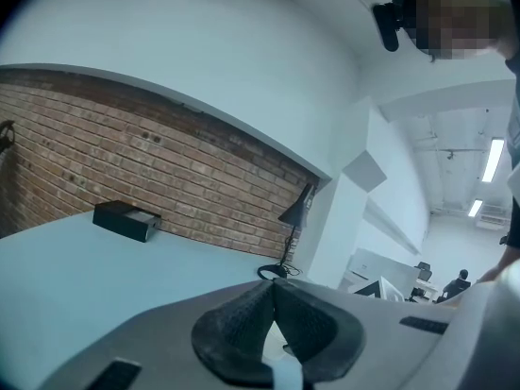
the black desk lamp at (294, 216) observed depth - 65.0 cm.
